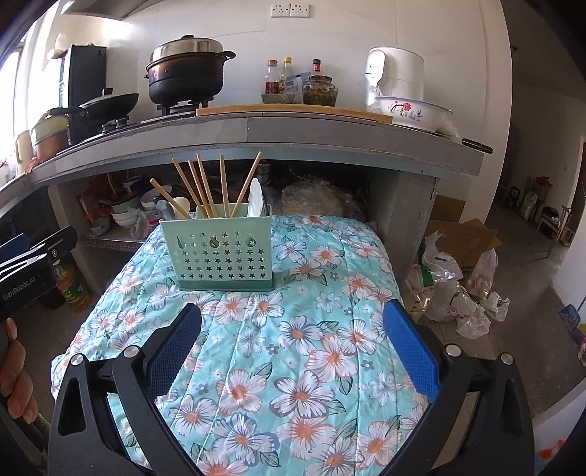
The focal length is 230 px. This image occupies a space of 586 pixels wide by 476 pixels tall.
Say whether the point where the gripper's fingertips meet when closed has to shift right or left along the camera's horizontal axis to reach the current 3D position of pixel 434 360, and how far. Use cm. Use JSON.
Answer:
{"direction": "right", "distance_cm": 5.1}

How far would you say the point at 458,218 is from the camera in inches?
42.46

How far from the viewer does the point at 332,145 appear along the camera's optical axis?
441mm

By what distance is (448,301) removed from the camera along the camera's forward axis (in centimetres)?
78.6

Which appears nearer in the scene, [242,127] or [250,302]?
[250,302]

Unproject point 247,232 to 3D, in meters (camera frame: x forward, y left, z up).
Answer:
(0.338, 0.065, 0.014)

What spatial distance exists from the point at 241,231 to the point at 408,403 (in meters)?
0.35

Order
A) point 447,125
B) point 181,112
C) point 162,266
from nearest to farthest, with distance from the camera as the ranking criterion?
point 162,266 < point 447,125 < point 181,112

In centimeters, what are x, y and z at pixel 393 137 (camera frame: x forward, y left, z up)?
(41.8, -22.5, 22.9)

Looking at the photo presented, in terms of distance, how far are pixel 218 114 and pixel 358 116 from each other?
30.4cm

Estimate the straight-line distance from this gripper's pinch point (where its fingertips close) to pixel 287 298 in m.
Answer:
0.24

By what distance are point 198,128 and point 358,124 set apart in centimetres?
34.7

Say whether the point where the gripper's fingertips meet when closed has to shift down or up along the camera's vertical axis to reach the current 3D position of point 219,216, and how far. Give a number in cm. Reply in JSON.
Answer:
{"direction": "up", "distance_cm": 8.2}

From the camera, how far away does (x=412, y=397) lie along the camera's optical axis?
214 millimetres

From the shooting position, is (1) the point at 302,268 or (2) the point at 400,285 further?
(2) the point at 400,285

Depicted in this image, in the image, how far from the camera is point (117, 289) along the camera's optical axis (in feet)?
1.17

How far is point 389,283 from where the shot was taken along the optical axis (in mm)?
402

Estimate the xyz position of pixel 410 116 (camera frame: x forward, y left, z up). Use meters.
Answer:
(0.424, -0.287, 0.301)

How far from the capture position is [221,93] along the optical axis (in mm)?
828

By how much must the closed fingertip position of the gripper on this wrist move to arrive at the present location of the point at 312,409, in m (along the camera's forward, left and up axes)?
(0.089, -0.026, -0.168)

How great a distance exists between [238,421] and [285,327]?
0.516ft

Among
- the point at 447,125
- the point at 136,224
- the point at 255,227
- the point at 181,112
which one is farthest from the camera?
the point at 136,224

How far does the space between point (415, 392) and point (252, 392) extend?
0.22 m

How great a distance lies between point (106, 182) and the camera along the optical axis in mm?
873

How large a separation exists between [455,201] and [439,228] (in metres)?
0.53

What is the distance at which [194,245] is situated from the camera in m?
0.34
